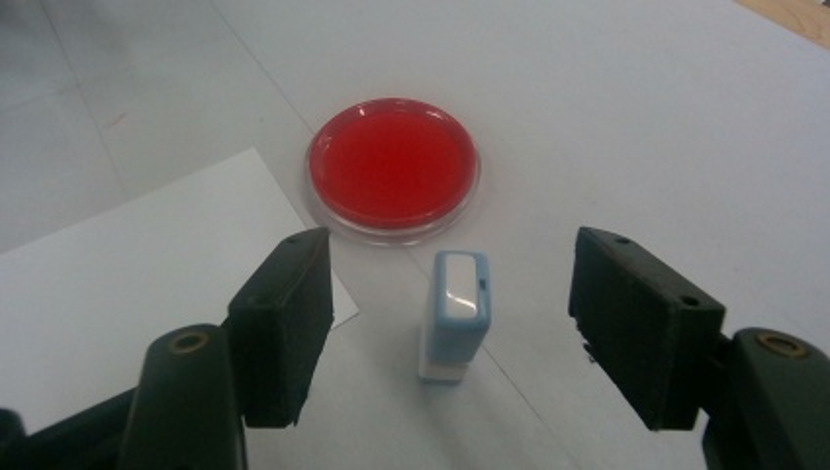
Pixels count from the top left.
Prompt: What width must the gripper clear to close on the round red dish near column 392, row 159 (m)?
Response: 0.075 m.

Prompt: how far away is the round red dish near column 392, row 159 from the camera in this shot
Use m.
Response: 0.196 m.

